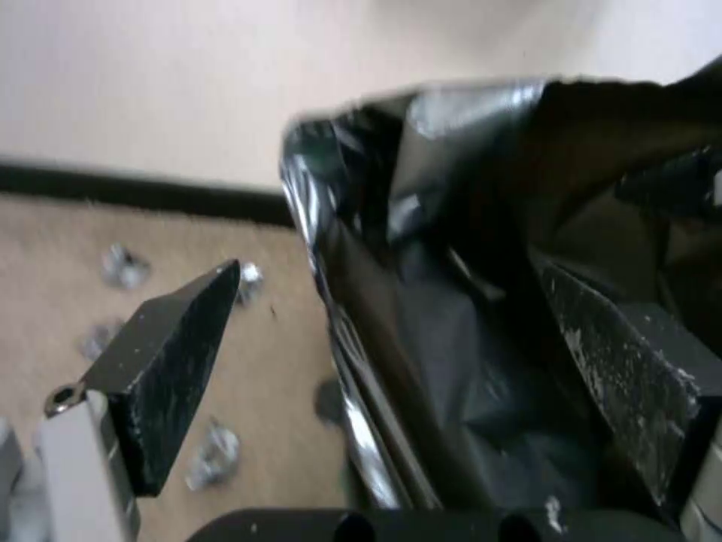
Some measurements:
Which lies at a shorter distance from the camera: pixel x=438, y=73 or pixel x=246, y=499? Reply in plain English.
Between pixel x=438, y=73 and pixel x=246, y=499, the one more in the foreground is pixel x=246, y=499.
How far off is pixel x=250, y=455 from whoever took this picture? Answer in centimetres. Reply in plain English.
The photo places pixel x=250, y=455 at a depth of 43.7 cm.
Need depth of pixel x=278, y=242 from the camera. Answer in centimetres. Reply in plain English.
From where the picture was taken, pixel x=278, y=242 is about 62.7 cm away.
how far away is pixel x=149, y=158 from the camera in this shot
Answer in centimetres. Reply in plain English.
From the viewpoint of this photo, pixel x=149, y=158 is 57.6 cm away.
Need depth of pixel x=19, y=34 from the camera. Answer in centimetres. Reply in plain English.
Pixel x=19, y=34 lies at roughly 47.4 cm from the camera.
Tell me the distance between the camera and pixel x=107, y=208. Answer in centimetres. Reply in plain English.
The distance from the camera to pixel x=107, y=208 is 59.8 cm.
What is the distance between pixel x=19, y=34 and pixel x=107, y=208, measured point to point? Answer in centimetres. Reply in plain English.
The distance from pixel x=19, y=34 to pixel x=107, y=208 is 19.9 cm.
